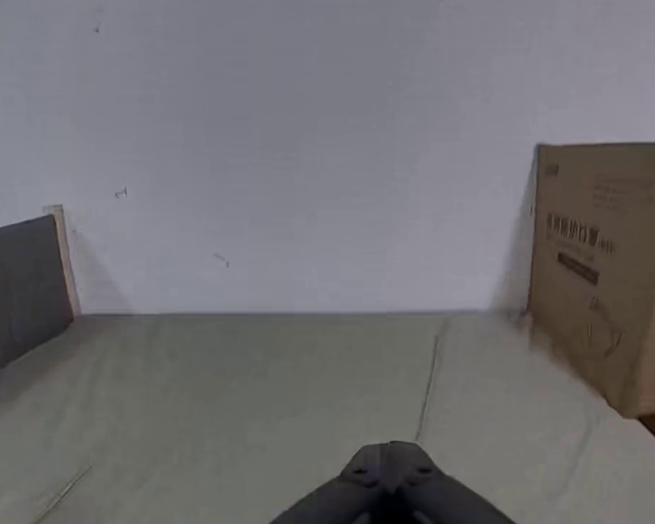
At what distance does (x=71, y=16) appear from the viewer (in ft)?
3.499

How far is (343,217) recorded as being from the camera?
1.145 m

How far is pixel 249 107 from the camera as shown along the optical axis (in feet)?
3.599

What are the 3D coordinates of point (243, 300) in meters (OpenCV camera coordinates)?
(-0.256, 0.114, 1.234)

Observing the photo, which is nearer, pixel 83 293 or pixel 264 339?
pixel 264 339

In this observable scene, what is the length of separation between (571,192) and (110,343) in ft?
4.116

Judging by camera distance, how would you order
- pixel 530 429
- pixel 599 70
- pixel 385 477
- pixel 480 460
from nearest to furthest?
pixel 385 477, pixel 480 460, pixel 530 429, pixel 599 70

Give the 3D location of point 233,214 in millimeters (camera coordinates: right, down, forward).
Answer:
(-276, -138, 1175)

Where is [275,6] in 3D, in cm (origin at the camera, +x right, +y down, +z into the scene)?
(-16.7, -71.9, 101.7)

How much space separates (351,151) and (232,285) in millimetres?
529

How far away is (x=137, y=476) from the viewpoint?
0.534 metres

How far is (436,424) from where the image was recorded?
635 mm

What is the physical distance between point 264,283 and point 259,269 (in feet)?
0.146

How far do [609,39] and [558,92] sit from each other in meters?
0.265

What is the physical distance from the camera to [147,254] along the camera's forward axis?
4.043 ft

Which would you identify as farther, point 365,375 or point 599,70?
point 599,70

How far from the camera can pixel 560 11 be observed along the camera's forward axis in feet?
3.011

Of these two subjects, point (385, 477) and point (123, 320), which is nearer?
point (385, 477)

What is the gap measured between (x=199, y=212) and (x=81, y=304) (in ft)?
1.935

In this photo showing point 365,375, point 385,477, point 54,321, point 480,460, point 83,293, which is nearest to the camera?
point 385,477

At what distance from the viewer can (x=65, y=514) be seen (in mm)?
438

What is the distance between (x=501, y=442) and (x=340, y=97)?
3.032 ft

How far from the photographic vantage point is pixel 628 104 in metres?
0.956
